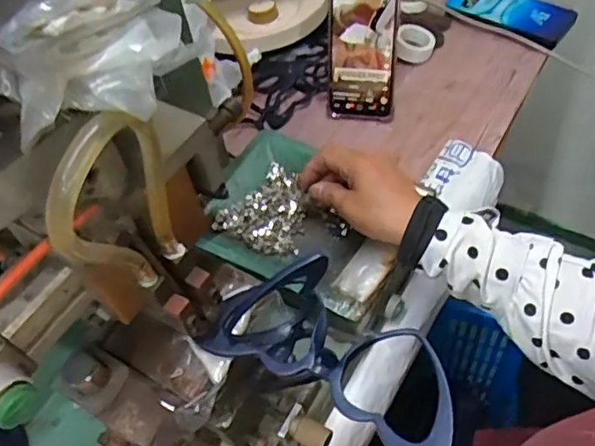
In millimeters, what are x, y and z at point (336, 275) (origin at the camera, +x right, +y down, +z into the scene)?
(34, 45, 482)

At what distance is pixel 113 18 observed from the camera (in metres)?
0.180

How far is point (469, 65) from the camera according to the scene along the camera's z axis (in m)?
0.713

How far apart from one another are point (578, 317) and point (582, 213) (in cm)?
102.2

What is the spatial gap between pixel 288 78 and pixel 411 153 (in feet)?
0.628

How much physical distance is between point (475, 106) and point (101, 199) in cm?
53.1

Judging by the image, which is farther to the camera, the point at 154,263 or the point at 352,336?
the point at 352,336

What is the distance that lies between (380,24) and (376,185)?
0.841 feet

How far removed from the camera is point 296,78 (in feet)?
2.394

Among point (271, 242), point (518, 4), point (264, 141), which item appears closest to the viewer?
point (271, 242)

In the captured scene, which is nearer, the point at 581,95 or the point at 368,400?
the point at 368,400

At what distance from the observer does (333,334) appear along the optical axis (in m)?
0.469

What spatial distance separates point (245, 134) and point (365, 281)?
0.992 ft

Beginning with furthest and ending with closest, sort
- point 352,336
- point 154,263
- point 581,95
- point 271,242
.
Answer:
point 581,95 > point 271,242 > point 352,336 > point 154,263

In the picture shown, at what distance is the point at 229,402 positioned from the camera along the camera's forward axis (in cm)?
36.9

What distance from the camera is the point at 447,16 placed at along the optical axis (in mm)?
778

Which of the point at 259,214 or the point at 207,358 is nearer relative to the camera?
the point at 207,358

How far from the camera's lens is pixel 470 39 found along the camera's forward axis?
747mm

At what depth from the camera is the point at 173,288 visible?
0.960ft

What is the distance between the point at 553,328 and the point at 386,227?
0.144 meters

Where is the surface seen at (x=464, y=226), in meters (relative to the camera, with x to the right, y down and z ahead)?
(0.126, 0.003, 0.425)

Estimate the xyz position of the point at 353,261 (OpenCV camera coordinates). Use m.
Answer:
(0.048, 0.033, 0.485)

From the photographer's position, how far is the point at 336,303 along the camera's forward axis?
1.498 feet
